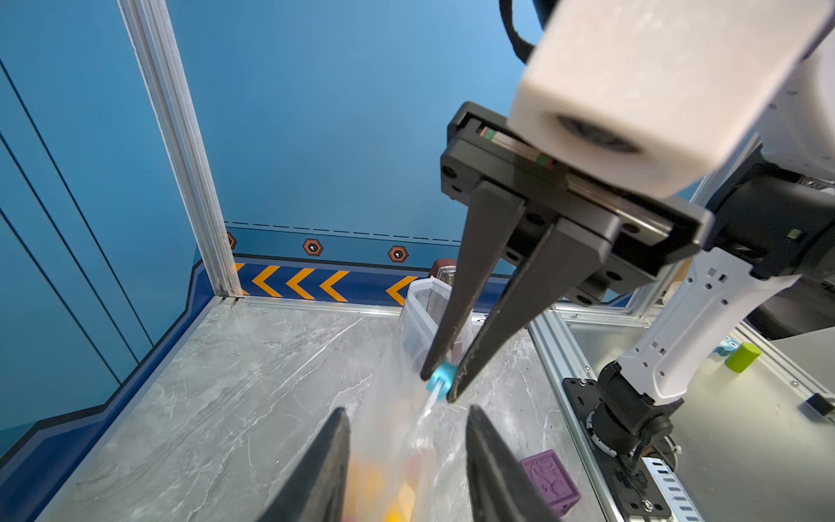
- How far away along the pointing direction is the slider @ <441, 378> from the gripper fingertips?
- 0.9 in
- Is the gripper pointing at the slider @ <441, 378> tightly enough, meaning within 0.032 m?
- yes
